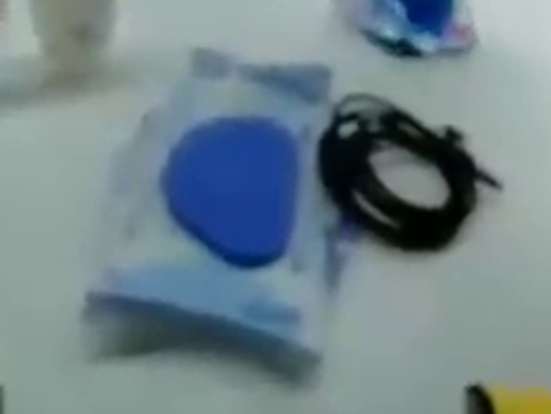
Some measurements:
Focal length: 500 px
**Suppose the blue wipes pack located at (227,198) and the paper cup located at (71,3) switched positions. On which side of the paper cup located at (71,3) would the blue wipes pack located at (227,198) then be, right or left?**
Left

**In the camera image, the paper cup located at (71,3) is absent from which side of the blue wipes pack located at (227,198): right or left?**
Right

